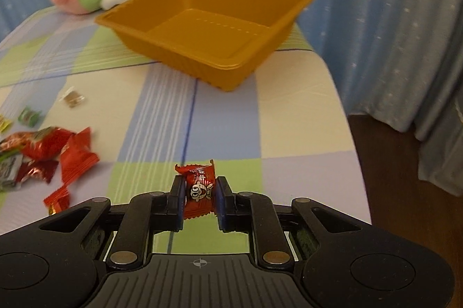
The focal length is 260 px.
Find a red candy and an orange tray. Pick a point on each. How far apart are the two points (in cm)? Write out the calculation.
Red candy: pixel (199, 177), depth ≈ 13.8 cm
Orange tray: pixel (210, 27), depth ≈ 41.7 cm
Difference in the image plane ≈ 18.6 cm
Depth difference = 41.7 - 13.8 = 27.9 cm
Total distance = √(difference in the image plane² + depth difference²) = √(18.6² + 27.9²) = 33.5 cm
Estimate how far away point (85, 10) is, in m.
0.554
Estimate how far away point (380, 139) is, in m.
1.070
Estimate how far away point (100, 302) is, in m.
0.040
